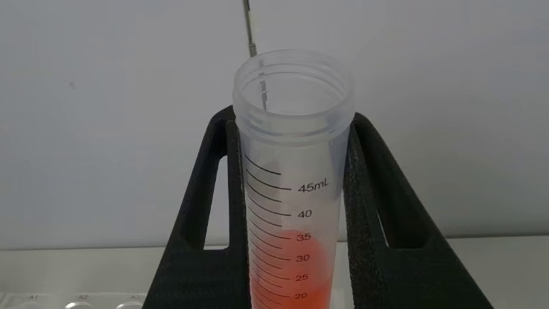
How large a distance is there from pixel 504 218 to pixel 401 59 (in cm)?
20.4

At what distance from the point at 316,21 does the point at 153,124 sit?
0.491 feet

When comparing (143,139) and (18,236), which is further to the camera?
(18,236)

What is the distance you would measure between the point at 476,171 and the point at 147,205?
0.940ft

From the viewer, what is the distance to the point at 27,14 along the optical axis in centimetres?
27.1

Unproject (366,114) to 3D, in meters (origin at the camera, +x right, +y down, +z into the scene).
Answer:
(0.068, -0.030, 0.315)

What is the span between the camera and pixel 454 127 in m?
0.320

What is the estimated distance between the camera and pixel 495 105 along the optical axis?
1.001 ft

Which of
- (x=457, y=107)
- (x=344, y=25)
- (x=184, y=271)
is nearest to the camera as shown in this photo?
(x=184, y=271)

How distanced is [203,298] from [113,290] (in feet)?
1.157

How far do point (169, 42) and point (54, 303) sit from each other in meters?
0.268

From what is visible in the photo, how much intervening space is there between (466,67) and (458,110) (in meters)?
0.037

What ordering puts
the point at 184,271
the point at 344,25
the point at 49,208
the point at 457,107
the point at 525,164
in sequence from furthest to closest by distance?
the point at 49,208, the point at 525,164, the point at 457,107, the point at 344,25, the point at 184,271

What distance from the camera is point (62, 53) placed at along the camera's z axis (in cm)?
29.0

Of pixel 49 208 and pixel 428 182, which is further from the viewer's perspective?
pixel 49 208

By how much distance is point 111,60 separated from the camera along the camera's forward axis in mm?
292

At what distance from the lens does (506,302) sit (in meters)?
0.348

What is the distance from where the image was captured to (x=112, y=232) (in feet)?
1.355

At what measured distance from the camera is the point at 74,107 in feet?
1.050

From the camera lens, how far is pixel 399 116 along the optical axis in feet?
1.034

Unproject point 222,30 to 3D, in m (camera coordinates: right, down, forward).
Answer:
(-0.035, -0.083, 0.275)

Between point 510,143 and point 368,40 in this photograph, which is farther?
point 510,143

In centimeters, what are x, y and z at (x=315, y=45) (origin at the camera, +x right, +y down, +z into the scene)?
(2.7, -7.3, 27.9)
